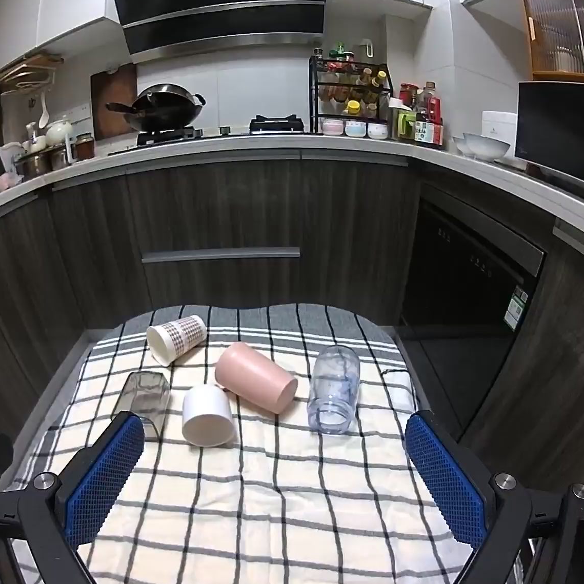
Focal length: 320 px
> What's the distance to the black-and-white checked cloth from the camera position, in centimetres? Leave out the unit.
30.1
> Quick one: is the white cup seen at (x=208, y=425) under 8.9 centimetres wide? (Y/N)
Y.
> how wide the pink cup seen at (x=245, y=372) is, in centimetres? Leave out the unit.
6.5
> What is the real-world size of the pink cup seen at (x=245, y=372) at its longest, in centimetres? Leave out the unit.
11.8
